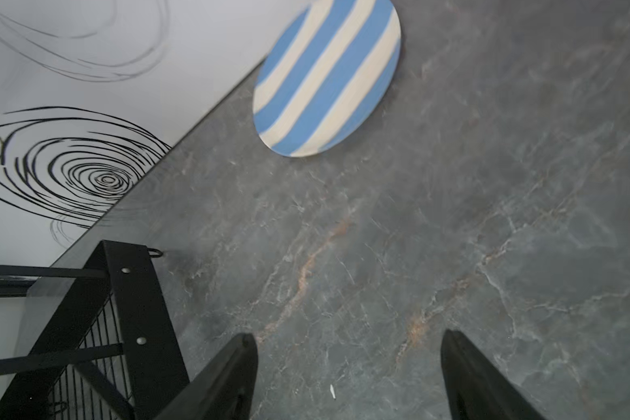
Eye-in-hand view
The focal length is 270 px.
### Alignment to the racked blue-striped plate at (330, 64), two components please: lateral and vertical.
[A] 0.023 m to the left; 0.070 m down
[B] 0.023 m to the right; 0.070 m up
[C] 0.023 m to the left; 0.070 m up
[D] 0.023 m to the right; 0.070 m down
C

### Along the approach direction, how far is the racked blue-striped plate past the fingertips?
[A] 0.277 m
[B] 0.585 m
A

